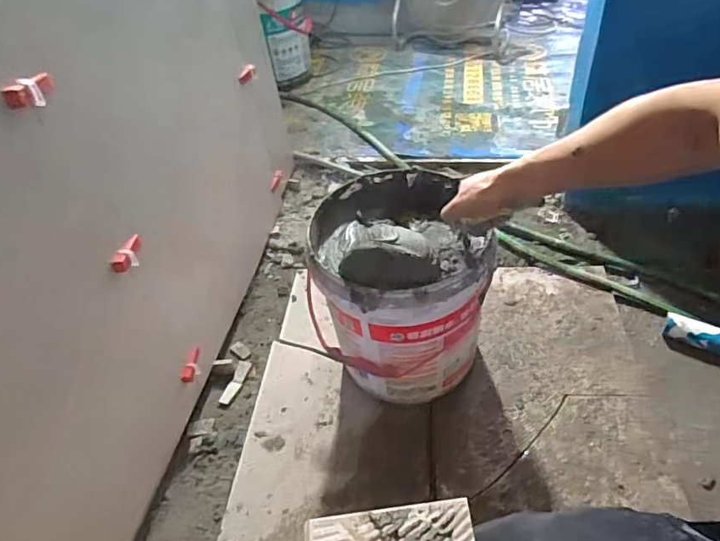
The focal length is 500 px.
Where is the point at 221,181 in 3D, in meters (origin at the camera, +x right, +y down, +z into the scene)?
(-0.378, -0.246, 1.434)

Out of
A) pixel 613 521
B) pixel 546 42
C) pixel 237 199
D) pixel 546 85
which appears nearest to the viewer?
pixel 613 521

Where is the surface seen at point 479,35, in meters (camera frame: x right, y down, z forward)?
(0.506, -0.993, 2.099)

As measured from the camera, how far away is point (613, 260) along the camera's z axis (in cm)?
118.4

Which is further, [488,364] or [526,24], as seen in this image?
[526,24]

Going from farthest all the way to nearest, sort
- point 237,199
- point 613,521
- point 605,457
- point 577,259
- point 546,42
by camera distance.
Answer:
point 546,42 > point 237,199 > point 577,259 > point 605,457 > point 613,521

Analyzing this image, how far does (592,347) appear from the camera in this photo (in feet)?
3.353

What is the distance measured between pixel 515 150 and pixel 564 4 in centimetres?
146.3

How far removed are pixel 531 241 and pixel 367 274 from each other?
0.683m

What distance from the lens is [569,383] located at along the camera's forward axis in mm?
967

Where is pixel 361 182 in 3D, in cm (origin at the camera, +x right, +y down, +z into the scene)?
(0.4, -16.7, 95.6)

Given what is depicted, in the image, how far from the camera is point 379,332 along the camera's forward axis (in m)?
0.828

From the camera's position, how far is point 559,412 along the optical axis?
92.7 centimetres

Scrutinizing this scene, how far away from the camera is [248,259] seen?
1428 millimetres

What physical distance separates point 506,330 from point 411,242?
468 mm

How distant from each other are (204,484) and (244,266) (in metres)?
0.628

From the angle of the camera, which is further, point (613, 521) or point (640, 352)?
point (640, 352)

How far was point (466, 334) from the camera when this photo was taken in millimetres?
878

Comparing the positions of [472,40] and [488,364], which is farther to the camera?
[472,40]

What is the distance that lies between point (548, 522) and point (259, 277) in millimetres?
941

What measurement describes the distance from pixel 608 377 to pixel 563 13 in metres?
2.061

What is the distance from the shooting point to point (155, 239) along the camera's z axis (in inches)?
51.65

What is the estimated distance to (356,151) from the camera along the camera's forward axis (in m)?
1.542
